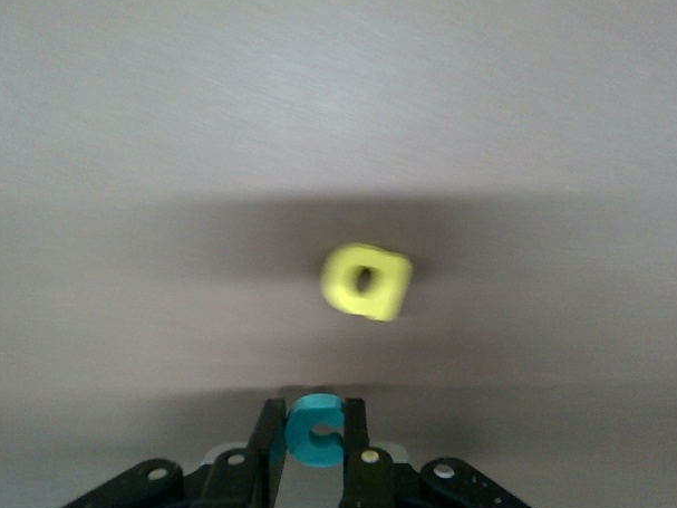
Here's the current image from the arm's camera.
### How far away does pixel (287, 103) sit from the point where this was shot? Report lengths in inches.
5.7 inches.

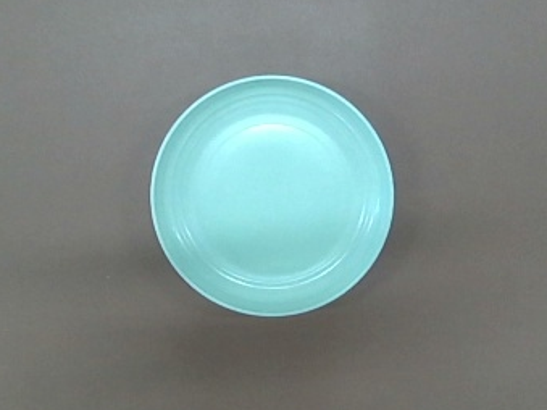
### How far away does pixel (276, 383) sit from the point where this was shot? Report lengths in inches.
21.9 inches.

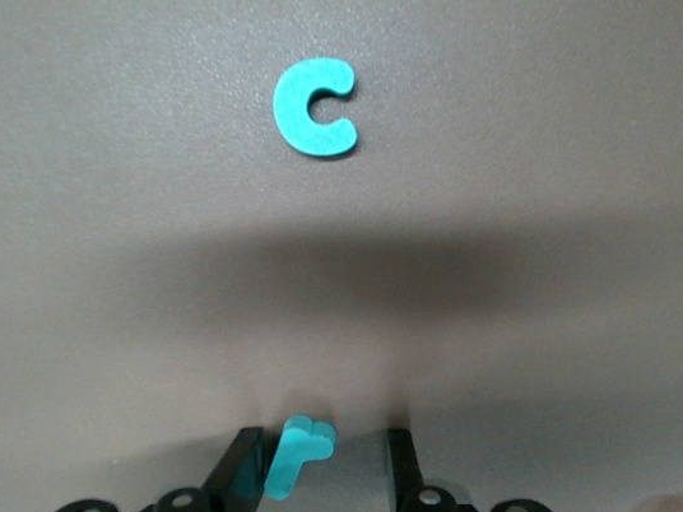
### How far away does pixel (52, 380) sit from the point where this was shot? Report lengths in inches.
5.8 inches.

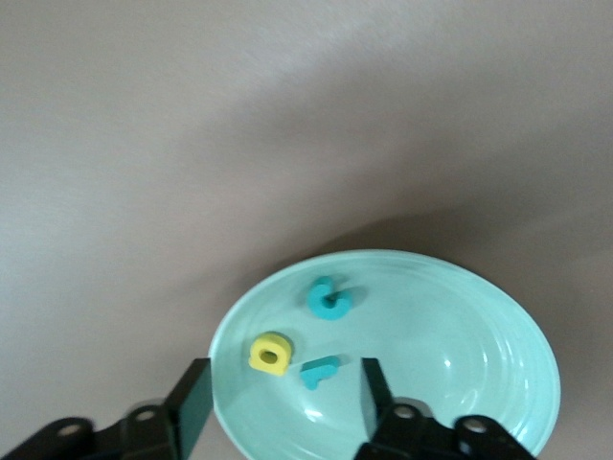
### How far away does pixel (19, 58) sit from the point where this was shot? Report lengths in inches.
7.2 inches.

